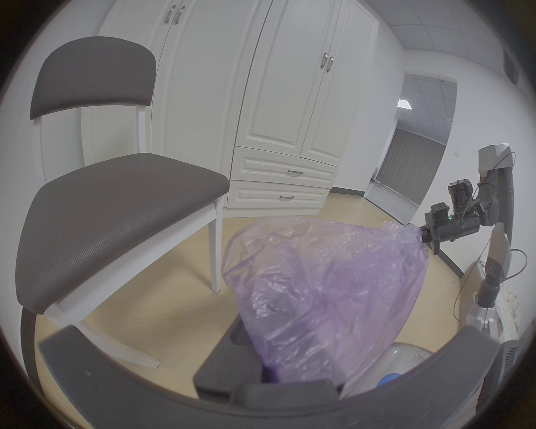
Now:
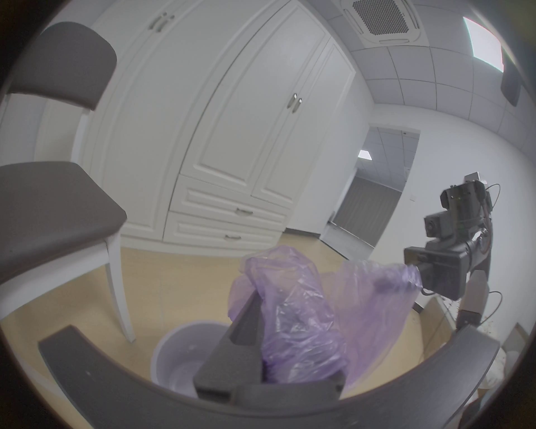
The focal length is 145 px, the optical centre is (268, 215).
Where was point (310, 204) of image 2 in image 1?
[352, 161]
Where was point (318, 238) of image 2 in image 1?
[362, 196]
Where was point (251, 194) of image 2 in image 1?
[299, 155]
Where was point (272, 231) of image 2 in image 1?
[321, 189]
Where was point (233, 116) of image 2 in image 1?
[273, 85]
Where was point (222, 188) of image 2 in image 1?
[274, 153]
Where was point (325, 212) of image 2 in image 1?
[368, 169]
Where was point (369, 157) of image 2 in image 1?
[409, 107]
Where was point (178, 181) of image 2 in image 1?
[235, 153]
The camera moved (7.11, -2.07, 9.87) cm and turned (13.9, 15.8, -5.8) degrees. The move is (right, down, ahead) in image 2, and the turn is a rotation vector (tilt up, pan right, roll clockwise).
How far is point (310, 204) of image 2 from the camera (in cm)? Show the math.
Match in image 1: (352, 161)
Lens distortion: too large to triangulate
Depth ~ 207.2 cm
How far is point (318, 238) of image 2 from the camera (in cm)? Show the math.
Match in image 1: (362, 196)
Lens distortion: too large to triangulate
Depth ~ 264.8 cm
